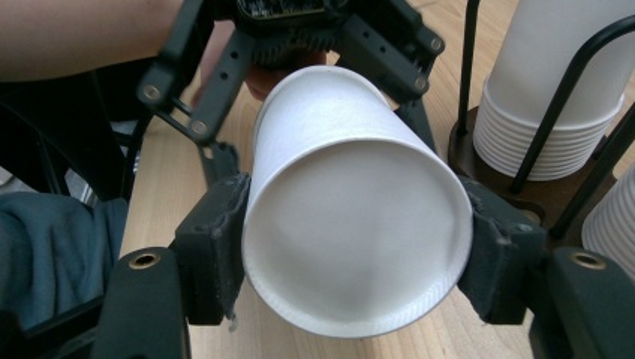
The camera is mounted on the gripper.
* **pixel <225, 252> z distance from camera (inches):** 2.8
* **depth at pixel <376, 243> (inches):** 3.0
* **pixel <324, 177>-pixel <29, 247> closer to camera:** pixel <324, 177>
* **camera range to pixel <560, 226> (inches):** 7.5
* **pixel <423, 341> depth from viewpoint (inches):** 7.4
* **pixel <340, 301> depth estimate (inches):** 3.2
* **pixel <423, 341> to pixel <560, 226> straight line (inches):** 4.2
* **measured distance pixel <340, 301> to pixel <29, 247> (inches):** 12.0
